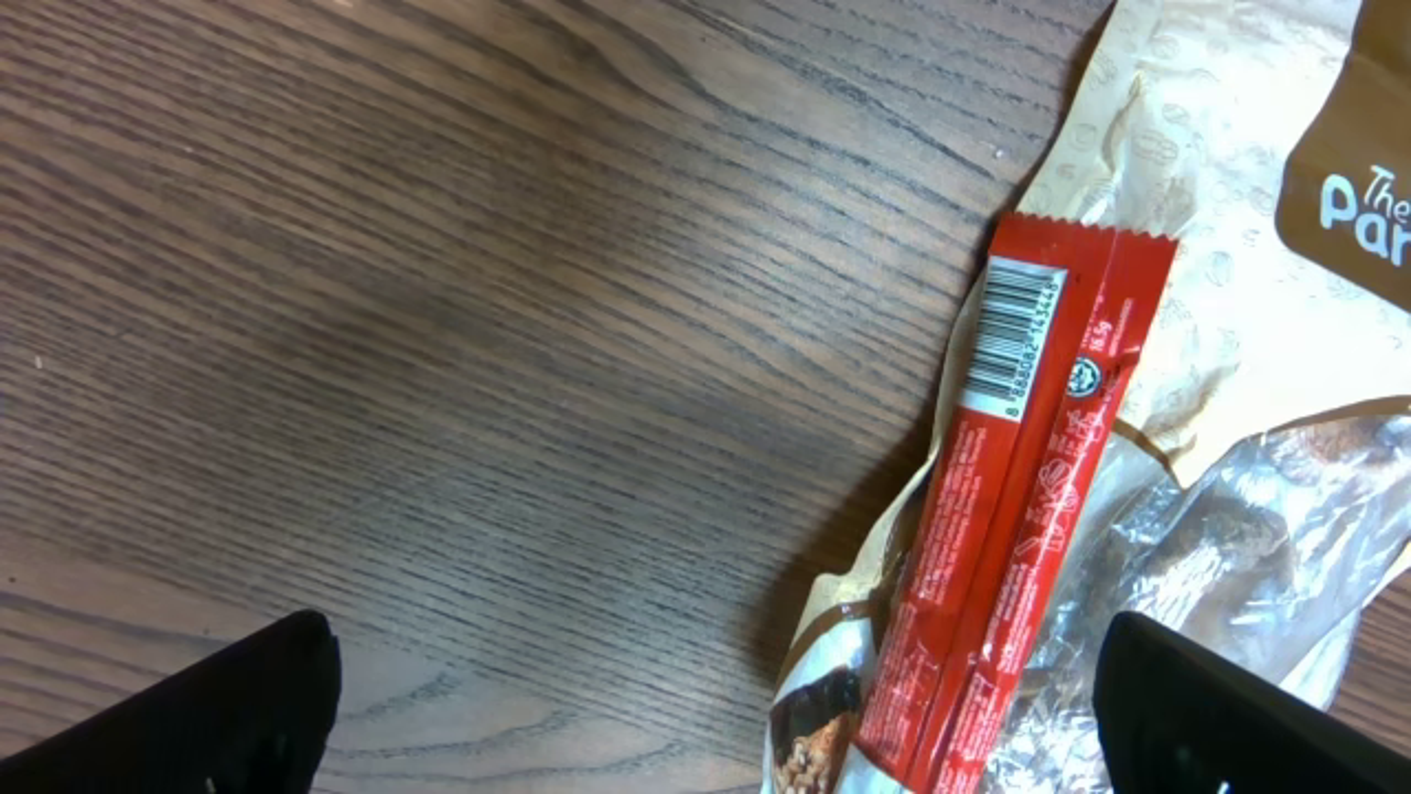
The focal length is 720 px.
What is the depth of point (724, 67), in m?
0.146
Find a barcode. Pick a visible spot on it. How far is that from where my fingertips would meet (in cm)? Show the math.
Where the fingertips would meet: pixel (700, 652), depth ≈ 9.5 cm
Barcode: pixel (1021, 285), depth ≈ 14.9 cm
Forward = object depth - fingertip depth = 14.9 - 9.5 = 5.4 cm
Right of the fingertips ≈ 6.6 cm
Down from the fingertips ≈ -5.7 cm
Total distance = sqrt(forward^2 + right^2 + down^2) = sqrt(5.4^2 + 6.6^2 + (-5.7)^2) = 10.3 cm
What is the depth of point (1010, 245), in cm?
15.2
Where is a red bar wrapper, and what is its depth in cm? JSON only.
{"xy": [1074, 276], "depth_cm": 14.4}
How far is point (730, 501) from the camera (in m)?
0.171
